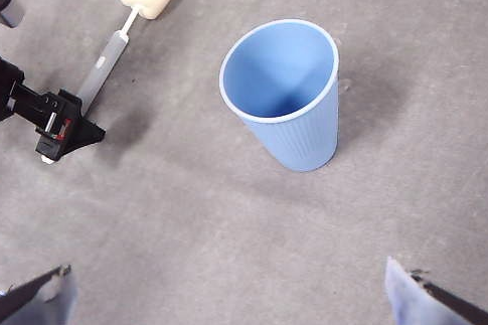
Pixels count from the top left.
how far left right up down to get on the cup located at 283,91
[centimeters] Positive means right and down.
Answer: (4, -1)
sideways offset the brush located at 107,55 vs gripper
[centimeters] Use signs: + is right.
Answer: -14
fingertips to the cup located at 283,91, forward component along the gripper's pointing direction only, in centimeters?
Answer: 26
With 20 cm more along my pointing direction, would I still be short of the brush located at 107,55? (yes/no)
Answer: Yes
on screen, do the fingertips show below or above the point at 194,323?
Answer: Above
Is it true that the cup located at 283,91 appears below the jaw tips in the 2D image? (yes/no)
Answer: No
